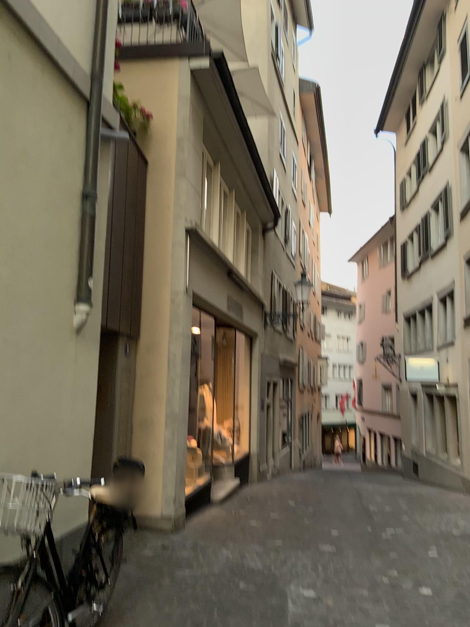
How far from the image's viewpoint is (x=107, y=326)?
14.0 ft

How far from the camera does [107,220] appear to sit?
420cm

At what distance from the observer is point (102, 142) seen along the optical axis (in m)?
4.08

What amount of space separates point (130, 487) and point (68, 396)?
0.85 meters

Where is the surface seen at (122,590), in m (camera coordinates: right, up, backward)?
(-0.90, -2.21, -4.17)

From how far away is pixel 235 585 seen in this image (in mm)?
4418

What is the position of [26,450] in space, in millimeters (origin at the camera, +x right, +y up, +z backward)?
(-1264, -840, -3168)

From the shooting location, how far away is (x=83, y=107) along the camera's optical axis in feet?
13.1

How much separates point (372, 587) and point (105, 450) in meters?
2.57

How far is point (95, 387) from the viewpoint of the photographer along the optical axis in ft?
13.6

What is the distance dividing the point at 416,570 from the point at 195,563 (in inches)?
80.1

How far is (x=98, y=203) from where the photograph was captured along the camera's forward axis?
4074mm

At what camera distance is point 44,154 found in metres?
3.41

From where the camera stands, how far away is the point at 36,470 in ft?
10.7

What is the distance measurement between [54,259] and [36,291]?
325 millimetres

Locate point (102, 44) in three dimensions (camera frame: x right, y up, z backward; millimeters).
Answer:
(-1040, 2090, -4094)
